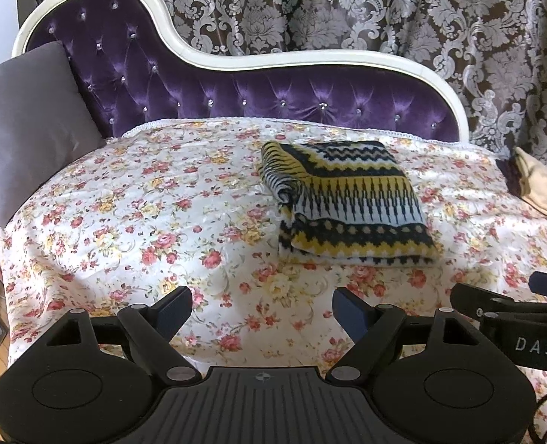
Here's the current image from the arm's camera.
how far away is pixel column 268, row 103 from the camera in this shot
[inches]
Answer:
24.2 in.
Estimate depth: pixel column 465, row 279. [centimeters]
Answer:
27.0 cm.
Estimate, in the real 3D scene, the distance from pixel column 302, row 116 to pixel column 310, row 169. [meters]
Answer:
0.296 m.
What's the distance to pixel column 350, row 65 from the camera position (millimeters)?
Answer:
550 mm.
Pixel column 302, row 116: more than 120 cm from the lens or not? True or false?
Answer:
False.
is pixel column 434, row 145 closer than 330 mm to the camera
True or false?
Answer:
False.
